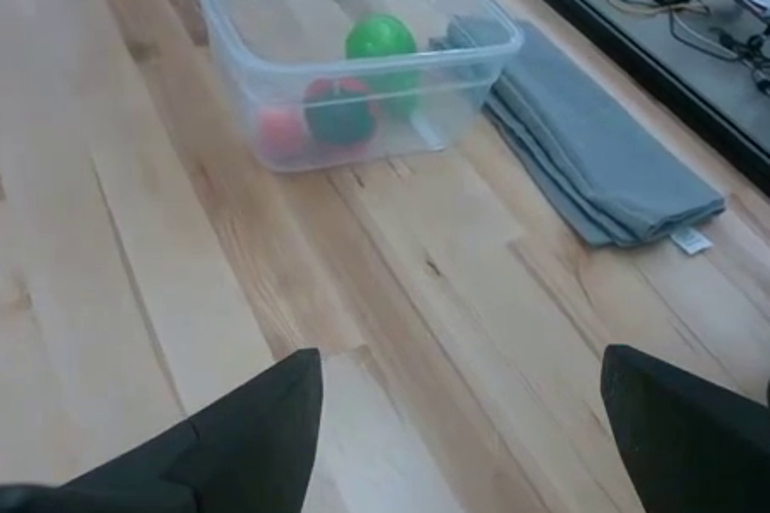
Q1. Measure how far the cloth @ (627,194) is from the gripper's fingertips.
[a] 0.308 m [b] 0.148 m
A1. a

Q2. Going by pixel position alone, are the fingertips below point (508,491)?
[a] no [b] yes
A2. a

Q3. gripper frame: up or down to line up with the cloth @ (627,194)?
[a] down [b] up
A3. a

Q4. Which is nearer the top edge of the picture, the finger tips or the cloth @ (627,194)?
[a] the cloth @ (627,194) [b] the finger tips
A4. a

